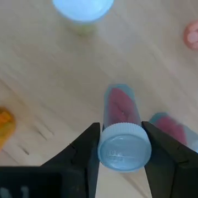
What's the distance to the surface at [1, 43] from the camera position in mm?

128

Under 76 millimeters from the camera, the pinkish-red bottle at [120, 107]? Reply YES or NO.

NO

How far is the surface at [152, 187] from where the picture was taken in mm?

85

Please tell me the depth of the surface at [169, 169] as seen from the camera. I need it in mm.

68

Between the surface at [122, 143] and the surface at [124, 104], what's closest to the camera?

surface at [122, 143]

